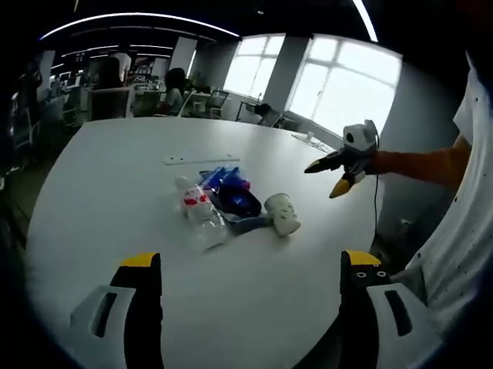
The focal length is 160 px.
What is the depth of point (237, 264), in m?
0.263
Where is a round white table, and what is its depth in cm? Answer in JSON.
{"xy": [115, 200], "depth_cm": 26.9}
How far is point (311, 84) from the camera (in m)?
2.320
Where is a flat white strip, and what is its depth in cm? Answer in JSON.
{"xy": [194, 160], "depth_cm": 52.2}
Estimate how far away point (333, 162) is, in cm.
34.8
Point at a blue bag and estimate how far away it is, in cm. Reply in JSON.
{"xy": [231, 184], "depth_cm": 40.7}
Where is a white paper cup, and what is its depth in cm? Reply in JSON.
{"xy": [283, 214], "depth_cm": 34.3}
